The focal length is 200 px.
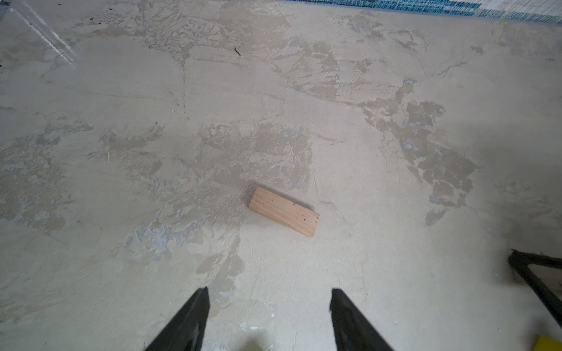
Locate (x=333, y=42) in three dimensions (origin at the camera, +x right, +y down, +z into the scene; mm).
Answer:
(101, -189, 313)

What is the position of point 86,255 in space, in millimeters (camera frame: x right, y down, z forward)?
(-185, 82, 199)

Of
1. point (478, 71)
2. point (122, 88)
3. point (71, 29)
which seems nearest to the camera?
point (122, 88)

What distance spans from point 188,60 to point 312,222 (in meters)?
0.26

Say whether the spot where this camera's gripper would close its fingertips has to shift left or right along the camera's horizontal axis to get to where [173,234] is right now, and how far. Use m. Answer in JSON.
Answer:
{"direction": "left", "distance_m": 0.103}

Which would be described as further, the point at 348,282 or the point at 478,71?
the point at 478,71

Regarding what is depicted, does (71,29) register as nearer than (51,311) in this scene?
No

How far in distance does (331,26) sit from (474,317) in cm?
40.3

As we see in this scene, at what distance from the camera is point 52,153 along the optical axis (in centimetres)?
22.6

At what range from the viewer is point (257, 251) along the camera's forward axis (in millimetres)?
213

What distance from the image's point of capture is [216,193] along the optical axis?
0.748 feet

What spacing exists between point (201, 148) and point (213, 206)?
0.07 metres

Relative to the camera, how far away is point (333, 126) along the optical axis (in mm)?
267

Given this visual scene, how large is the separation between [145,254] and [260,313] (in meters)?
0.13

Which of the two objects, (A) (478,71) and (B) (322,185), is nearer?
(B) (322,185)

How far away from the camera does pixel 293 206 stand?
216 mm

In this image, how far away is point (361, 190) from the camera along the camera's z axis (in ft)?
0.80

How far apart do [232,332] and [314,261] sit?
103mm

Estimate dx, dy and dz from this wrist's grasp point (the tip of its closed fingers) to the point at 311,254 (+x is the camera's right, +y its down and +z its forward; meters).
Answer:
(0.047, 0.037, 0.123)

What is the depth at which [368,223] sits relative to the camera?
9.12 inches

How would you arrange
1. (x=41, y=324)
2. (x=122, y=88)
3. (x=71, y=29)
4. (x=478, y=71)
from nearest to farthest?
(x=41, y=324) < (x=122, y=88) < (x=71, y=29) < (x=478, y=71)

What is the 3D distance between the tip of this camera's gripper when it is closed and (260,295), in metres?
0.13

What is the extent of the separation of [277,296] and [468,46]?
481 millimetres

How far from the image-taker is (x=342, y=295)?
0.08 metres

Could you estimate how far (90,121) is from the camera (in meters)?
0.24

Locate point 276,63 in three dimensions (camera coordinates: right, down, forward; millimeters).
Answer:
(10, -148, 291)

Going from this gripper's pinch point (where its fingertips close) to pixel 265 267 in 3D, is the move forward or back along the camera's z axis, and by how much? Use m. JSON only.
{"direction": "forward", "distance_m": 0.115}
